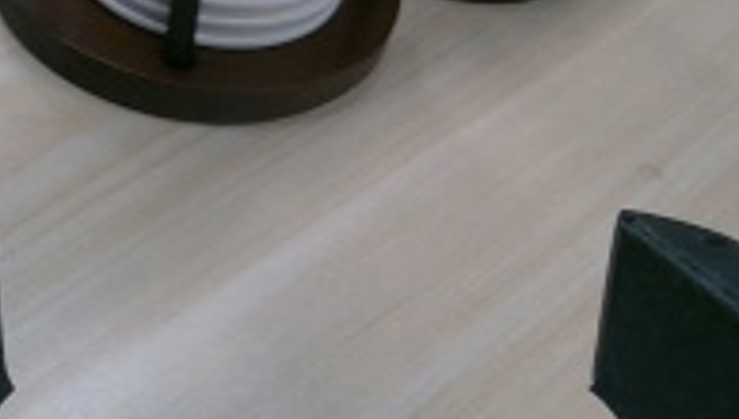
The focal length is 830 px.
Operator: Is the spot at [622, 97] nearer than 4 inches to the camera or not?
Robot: No.
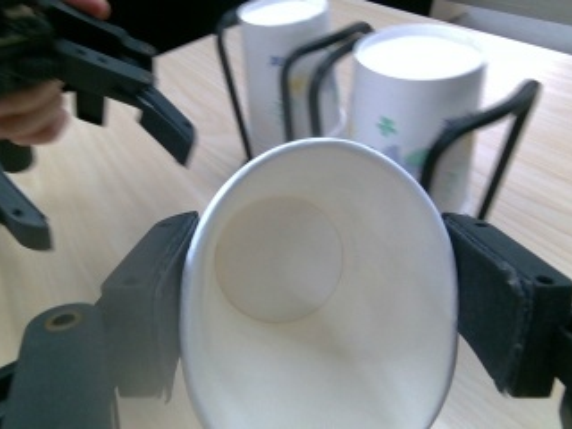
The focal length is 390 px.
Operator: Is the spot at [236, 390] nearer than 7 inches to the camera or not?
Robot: Yes.
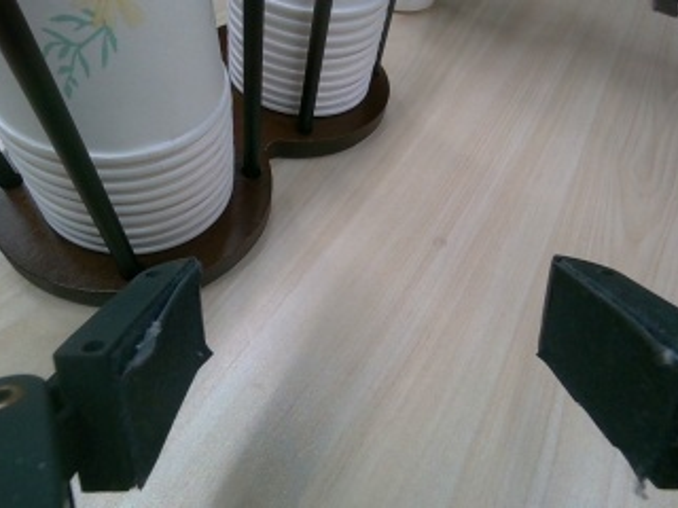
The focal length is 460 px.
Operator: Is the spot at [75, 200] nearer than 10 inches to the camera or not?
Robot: Yes.
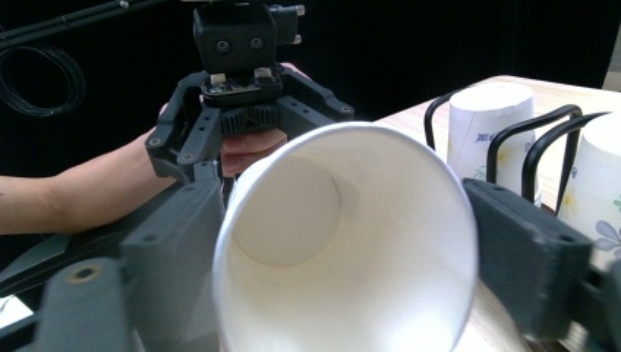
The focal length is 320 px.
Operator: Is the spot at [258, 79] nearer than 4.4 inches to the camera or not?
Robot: No.
